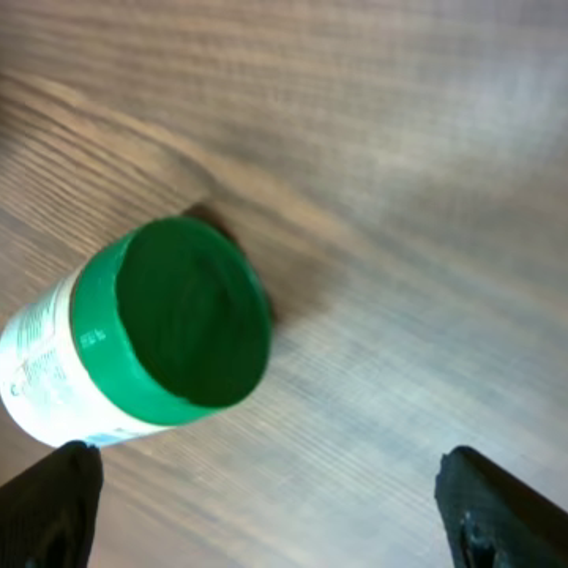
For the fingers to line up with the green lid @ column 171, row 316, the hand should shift 3 centimeters left.
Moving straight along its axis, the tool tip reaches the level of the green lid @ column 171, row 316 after 7 centimeters.
